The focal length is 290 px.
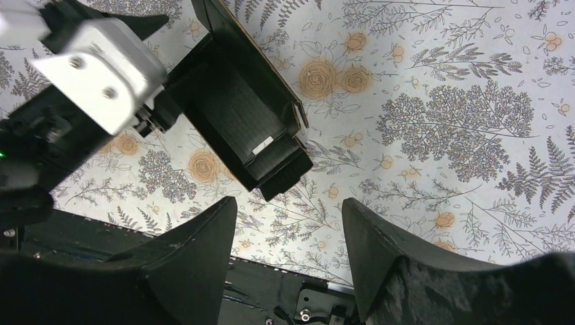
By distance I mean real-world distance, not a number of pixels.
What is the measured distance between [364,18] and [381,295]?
29.6 cm

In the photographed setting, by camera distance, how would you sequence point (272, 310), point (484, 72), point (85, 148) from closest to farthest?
point (85, 148) → point (484, 72) → point (272, 310)

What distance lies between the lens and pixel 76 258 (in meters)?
0.42

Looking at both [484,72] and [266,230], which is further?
[266,230]

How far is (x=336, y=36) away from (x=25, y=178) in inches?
11.56

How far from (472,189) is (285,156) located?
21.1cm

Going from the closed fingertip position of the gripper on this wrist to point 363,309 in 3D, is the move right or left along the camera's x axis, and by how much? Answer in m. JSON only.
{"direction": "right", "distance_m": 0.028}

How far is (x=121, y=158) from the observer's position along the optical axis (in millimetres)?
380

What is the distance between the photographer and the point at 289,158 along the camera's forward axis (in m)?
0.34

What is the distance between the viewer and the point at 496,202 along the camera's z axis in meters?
0.32

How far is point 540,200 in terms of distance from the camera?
1.018ft

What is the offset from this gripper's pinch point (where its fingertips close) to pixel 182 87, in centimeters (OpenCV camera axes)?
(-9.6, -9.0, 11.5)

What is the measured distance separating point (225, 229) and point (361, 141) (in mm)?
236

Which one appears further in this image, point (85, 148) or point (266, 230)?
point (266, 230)

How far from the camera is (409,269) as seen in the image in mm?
65

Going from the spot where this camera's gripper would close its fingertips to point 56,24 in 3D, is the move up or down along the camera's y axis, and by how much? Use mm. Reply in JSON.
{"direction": "up", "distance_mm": 88}

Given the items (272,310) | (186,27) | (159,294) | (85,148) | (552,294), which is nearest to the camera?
(552,294)

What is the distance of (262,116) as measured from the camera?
0.34 m

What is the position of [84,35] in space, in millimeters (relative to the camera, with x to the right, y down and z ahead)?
(-100, -64, 141)

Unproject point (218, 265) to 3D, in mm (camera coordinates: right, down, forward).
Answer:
(-28, 39, 114)

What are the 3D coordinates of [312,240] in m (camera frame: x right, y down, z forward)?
(0.028, 0.092, 0.359)

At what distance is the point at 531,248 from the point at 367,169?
0.652ft

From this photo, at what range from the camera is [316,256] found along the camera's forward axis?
36.2cm

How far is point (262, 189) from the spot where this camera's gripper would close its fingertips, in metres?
0.21

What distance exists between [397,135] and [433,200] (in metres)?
0.08

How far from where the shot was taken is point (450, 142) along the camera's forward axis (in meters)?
0.31

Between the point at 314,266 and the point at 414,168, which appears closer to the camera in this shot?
the point at 414,168
